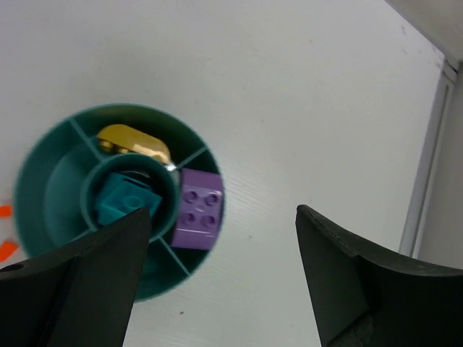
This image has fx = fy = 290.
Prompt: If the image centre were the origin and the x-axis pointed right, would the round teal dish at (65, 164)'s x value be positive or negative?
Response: Negative

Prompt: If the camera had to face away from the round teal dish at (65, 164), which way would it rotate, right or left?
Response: Right

